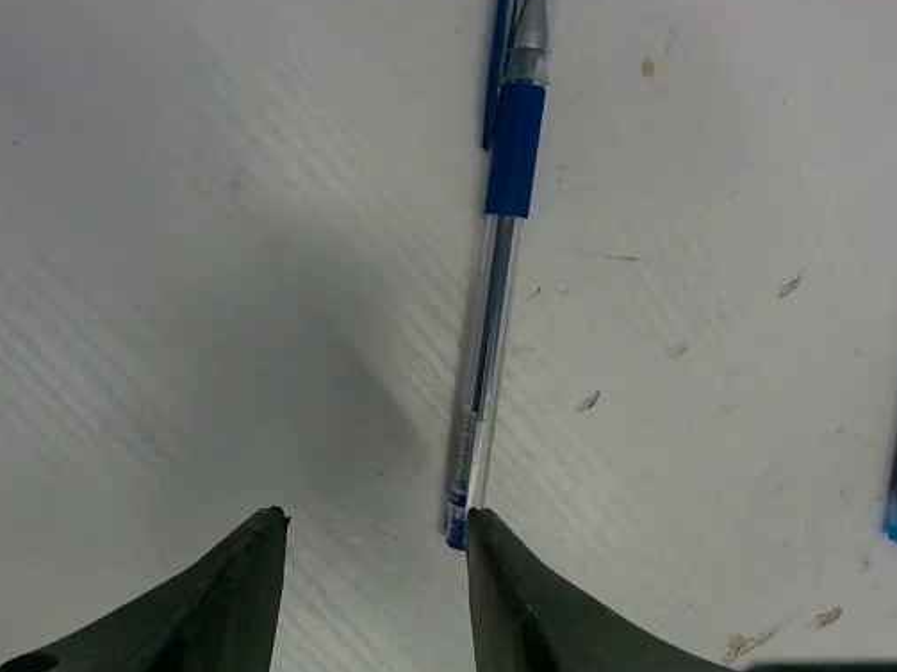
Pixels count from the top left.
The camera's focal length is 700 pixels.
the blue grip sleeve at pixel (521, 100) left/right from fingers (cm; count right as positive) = 3.1
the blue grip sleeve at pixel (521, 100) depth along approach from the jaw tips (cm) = 7.6
